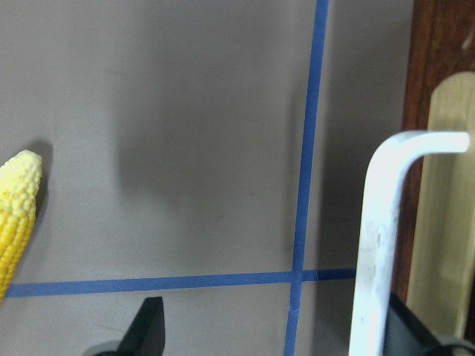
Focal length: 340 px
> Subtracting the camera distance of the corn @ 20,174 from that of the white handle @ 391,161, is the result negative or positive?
negative
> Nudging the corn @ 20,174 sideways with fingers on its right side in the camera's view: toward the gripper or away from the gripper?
away from the gripper
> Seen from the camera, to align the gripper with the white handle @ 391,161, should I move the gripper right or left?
right
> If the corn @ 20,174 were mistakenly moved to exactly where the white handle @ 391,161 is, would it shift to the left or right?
right
